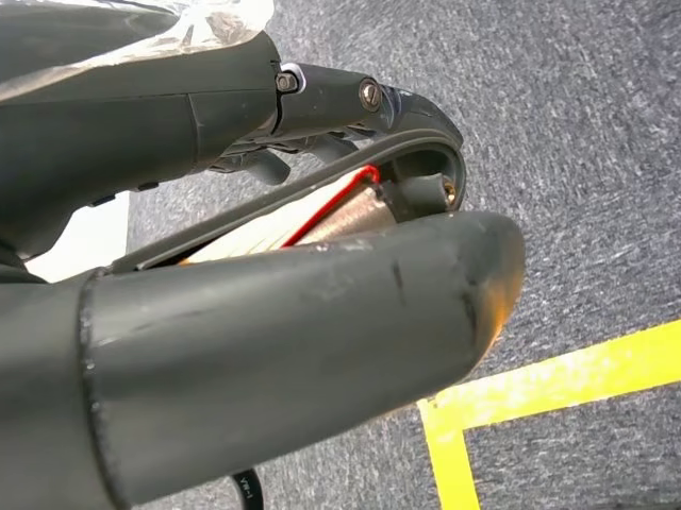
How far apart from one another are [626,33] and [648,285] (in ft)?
1.056

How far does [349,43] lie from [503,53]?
1.199 feet

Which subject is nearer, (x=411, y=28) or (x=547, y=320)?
(x=547, y=320)

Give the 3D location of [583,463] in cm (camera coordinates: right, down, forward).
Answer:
(26.5, 22.8, 49.5)

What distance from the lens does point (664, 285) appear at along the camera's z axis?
484mm

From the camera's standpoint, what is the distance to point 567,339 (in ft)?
1.759

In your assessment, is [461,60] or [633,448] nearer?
[633,448]

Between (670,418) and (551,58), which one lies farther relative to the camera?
(551,58)

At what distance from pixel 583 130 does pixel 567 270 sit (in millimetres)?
182

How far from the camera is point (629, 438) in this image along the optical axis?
0.473 metres

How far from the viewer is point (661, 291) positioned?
48.5 cm

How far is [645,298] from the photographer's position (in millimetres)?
493

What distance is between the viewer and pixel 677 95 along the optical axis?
0.520m

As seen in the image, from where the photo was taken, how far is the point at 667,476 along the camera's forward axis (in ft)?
1.459

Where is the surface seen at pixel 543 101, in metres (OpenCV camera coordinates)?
(0.277, -0.211, 0.628)

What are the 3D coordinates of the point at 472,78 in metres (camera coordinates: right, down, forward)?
(0.206, -0.276, 0.716)

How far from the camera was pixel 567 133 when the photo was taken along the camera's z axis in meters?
0.593

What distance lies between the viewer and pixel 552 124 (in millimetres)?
611

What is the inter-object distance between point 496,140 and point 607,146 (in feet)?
0.487

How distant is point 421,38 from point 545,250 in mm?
454

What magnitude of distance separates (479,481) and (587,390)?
177 millimetres
